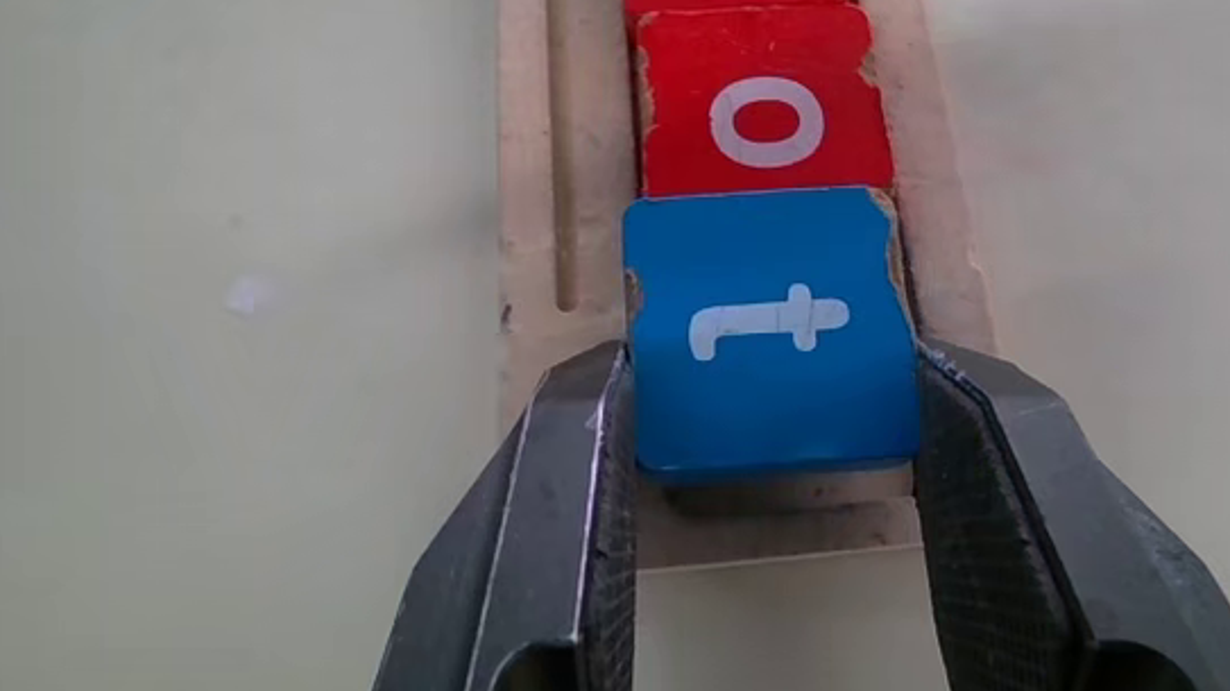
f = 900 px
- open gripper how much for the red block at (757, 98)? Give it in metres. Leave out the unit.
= 0.030
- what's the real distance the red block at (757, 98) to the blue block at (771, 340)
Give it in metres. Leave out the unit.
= 0.033
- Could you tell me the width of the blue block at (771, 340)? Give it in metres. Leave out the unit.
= 0.030
